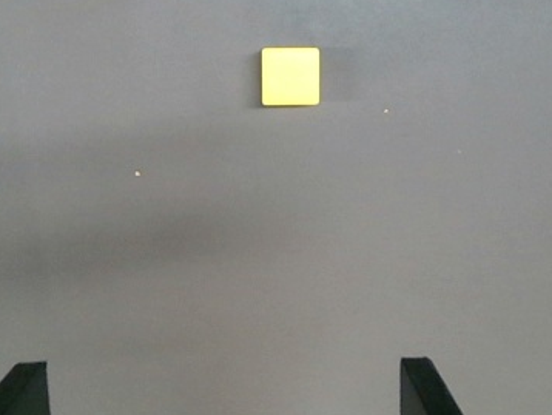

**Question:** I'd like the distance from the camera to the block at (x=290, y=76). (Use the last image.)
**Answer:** 510 mm

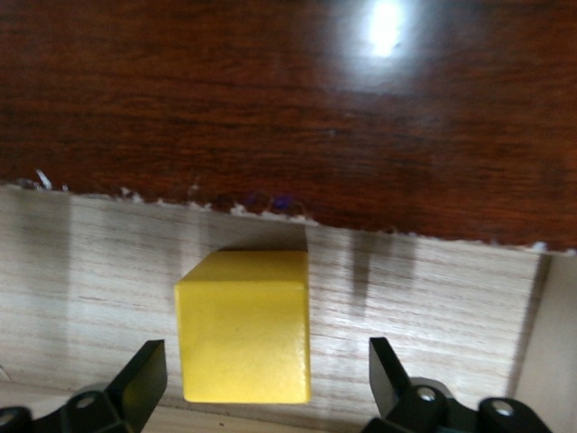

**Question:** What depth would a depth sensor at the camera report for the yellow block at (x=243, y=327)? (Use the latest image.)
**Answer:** 129 mm

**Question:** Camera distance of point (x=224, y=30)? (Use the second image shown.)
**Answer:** 84 mm

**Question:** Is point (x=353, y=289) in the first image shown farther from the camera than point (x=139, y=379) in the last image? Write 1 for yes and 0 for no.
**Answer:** 1

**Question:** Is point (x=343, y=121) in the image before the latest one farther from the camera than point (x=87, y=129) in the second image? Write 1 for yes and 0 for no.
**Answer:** 1

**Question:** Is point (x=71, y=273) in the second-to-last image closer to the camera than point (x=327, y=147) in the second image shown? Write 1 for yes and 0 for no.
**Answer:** 0

